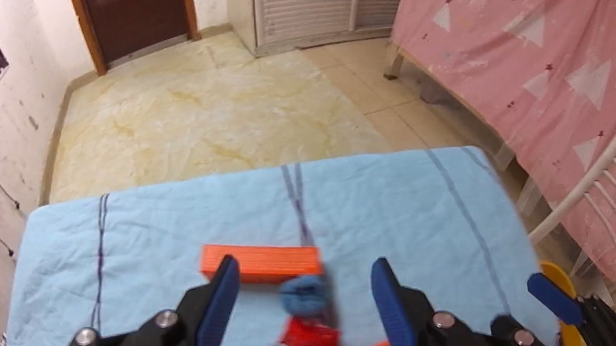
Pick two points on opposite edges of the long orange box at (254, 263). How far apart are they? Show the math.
Physical size ≈ 9.4 cm
Endpoints: (199, 263), (323, 265)
Size in the image = √((323 − 199)² + (265 − 263)²) = 124 px
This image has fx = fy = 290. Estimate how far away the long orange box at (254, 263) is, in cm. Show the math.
Depth = focal length × physical size / size in the image = 290 × 9.4 / 124 = 22.0 cm
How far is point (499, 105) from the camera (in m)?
1.07
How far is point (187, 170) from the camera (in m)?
1.25
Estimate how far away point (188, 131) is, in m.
1.40
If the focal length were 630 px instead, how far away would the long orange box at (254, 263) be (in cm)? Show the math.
Depth = focal length × physical size / size in the image = 630 × 9.4 / 124 = 47.8 cm
